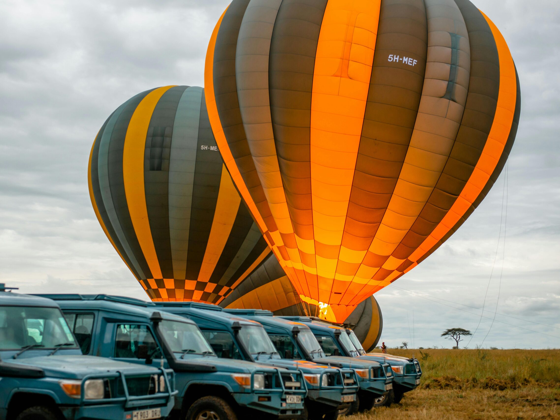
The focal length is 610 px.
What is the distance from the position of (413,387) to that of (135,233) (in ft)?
51.8

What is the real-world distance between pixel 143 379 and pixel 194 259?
778 inches

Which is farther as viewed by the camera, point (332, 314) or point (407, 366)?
point (332, 314)

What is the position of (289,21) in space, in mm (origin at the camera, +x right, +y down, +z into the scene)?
(296, -5981, 19260)

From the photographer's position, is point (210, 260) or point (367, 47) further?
point (210, 260)

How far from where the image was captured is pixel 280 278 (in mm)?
29335

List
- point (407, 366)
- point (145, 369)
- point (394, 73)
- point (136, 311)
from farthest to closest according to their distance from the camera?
point (394, 73) → point (407, 366) → point (136, 311) → point (145, 369)

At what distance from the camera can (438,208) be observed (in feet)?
65.5

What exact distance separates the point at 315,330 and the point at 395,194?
638 centimetres

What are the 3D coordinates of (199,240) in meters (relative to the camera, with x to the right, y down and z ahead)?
(-3.62, 1.40, 27.28)

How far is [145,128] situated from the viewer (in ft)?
90.3

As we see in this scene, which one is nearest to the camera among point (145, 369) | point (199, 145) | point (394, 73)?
point (145, 369)

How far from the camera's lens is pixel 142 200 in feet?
88.4

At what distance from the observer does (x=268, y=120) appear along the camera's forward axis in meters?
20.0

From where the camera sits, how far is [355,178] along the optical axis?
19.3 meters

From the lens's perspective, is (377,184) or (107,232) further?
(107,232)

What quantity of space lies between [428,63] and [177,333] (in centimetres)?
1286

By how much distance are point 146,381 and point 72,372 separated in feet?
3.64

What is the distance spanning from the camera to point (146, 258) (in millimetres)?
27630

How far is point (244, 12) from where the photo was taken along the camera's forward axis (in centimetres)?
2177

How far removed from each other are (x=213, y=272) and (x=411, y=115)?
13.0 m

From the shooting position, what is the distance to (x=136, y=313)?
9.40m

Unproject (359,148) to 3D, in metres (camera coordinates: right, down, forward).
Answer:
(2.49, -1.92, 18.99)
